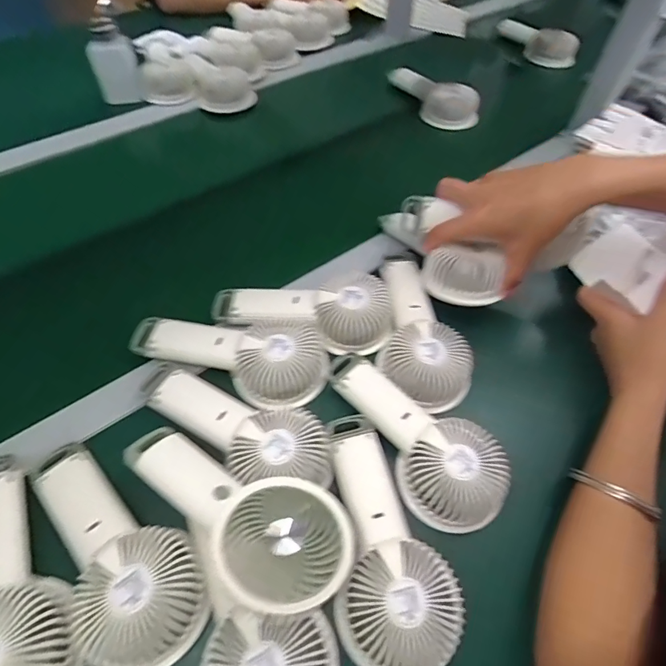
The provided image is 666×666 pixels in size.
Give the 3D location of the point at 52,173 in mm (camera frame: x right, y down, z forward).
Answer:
(-443, -251, 672)

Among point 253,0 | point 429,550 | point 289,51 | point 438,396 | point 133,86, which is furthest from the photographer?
point 253,0

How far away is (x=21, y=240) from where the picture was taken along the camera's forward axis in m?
0.681

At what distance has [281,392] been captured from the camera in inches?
14.97

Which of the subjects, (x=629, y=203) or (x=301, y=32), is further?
(x=301, y=32)

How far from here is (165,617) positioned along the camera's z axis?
10.90 inches

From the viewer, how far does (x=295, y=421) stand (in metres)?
0.359

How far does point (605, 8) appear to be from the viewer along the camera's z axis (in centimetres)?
109.2

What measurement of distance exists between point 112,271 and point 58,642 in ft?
1.845

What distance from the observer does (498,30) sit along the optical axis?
2.741 ft

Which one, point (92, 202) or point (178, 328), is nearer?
point (178, 328)

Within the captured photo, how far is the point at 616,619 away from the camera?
266 mm

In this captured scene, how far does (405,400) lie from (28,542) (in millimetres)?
307

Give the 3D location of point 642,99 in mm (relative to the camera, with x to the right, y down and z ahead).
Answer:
(535, -404, 718)

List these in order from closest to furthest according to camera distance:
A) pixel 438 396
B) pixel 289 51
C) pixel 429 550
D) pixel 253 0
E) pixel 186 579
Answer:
1. pixel 186 579
2. pixel 429 550
3. pixel 438 396
4. pixel 289 51
5. pixel 253 0

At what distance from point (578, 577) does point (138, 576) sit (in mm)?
294

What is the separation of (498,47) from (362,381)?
33.22 inches

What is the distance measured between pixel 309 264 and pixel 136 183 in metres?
0.333

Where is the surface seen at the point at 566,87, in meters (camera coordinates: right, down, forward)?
(0.522, -0.549, 0.931)

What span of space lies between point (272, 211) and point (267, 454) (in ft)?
1.417

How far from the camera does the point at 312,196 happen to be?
2.040ft

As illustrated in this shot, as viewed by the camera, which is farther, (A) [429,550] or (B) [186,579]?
(A) [429,550]

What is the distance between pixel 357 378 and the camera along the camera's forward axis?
1.265ft
